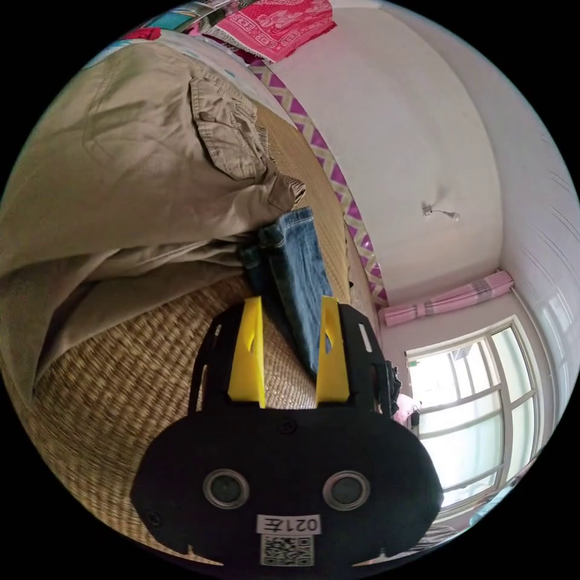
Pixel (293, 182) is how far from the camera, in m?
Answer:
Its depth is about 0.284 metres.
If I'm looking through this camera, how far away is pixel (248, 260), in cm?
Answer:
Roughly 19.5 centimetres from the viewpoint.
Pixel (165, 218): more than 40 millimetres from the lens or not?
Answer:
Yes
